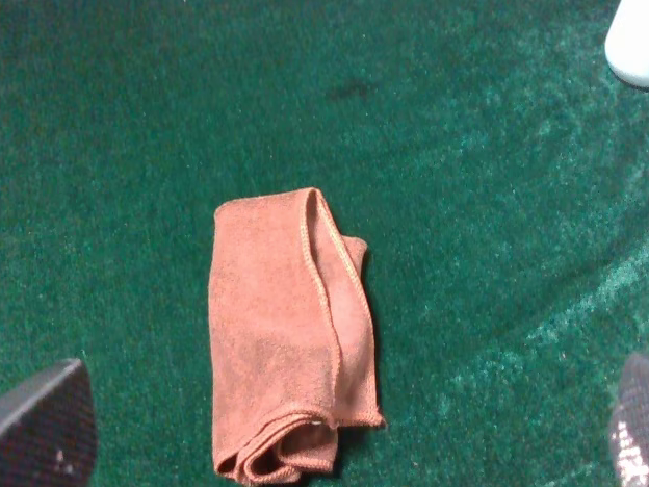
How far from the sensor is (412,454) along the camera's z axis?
35.6cm

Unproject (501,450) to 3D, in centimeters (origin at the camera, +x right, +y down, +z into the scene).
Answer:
(2.6, 3.1, 9.4)

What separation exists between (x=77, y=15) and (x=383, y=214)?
333 millimetres

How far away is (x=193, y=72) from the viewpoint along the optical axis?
520mm

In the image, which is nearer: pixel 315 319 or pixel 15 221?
pixel 315 319

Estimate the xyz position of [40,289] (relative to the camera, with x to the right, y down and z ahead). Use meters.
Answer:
(-0.185, 0.030, 0.415)

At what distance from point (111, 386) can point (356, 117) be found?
26.4 centimetres

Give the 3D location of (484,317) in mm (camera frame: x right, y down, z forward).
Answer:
(102, 47, 401)

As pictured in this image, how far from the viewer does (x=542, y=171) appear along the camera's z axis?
46.3cm

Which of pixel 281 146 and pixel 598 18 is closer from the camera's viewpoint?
pixel 281 146

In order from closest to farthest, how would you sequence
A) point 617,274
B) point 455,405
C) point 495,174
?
1. point 455,405
2. point 617,274
3. point 495,174

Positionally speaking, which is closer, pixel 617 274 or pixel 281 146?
pixel 617 274

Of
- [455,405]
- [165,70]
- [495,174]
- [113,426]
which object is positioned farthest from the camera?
[165,70]

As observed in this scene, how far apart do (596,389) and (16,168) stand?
423mm

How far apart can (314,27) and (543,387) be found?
1.149 feet

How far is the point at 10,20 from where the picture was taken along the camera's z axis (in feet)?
1.82

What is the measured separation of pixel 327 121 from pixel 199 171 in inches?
4.19

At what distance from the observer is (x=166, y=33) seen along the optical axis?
1.786 ft

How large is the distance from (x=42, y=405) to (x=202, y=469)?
0.28 m

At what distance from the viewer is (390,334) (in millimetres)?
395

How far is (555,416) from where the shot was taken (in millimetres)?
366

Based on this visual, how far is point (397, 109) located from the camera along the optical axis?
497mm

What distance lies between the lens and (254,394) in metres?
0.34
